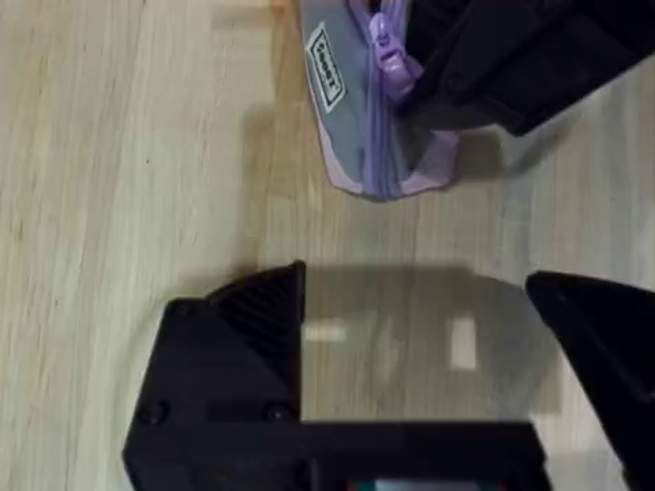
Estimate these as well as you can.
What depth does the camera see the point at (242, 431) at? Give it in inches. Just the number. 4.4
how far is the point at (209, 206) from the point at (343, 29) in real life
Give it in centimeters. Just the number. 12.5
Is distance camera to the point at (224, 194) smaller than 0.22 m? nope
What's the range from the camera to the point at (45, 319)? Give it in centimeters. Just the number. 28.7
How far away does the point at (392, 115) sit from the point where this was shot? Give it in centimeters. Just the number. 23.8
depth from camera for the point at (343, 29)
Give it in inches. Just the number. 9.6
